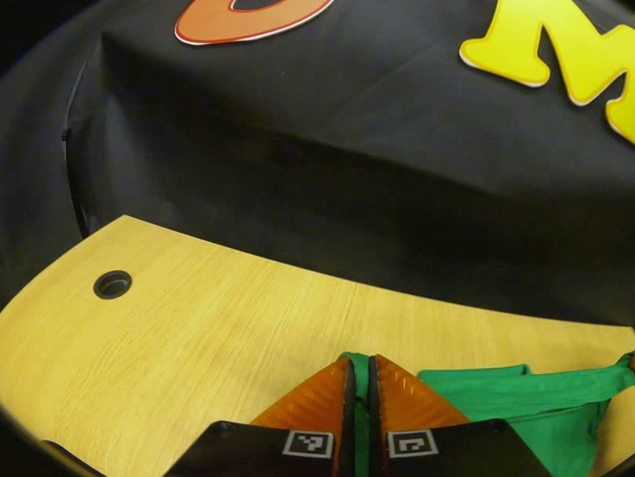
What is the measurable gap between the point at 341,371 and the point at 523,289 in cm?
28.7

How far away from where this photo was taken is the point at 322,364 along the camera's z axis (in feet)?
0.723

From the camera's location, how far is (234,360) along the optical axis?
0.691 feet

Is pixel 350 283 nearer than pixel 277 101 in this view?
No

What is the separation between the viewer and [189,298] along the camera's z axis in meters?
0.265

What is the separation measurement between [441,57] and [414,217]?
184 millimetres

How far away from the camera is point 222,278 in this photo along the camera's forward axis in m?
0.302

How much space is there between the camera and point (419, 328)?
10.34 inches

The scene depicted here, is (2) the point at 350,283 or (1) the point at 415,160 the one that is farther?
(2) the point at 350,283

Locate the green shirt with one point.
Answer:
[535,411]

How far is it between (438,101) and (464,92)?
0.026 meters

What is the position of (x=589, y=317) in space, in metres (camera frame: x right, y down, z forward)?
(0.483, 0.175, 0.224)

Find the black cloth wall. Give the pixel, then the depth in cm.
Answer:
(372,163), 22.0 cm

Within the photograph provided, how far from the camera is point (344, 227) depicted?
276 mm

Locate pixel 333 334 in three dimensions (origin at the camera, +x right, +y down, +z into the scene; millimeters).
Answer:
(13, 118, 252)

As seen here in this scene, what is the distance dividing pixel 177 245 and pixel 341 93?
0.316 meters

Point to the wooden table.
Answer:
(203,334)

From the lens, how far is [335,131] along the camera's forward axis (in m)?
0.214

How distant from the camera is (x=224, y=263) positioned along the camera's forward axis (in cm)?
32.5

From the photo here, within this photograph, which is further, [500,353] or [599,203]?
[500,353]
